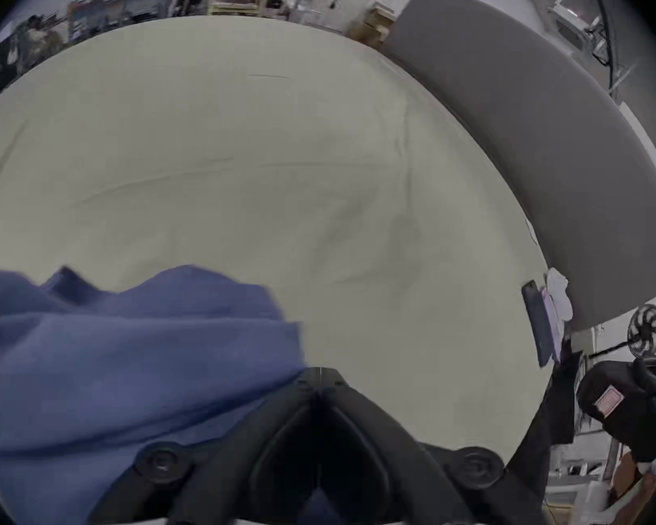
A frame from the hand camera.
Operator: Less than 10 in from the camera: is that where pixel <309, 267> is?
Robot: Yes
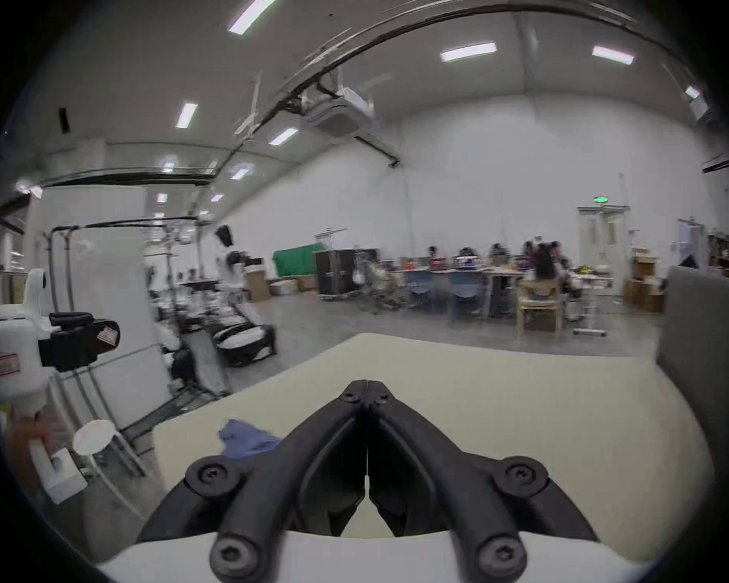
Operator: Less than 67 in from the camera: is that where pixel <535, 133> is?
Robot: No
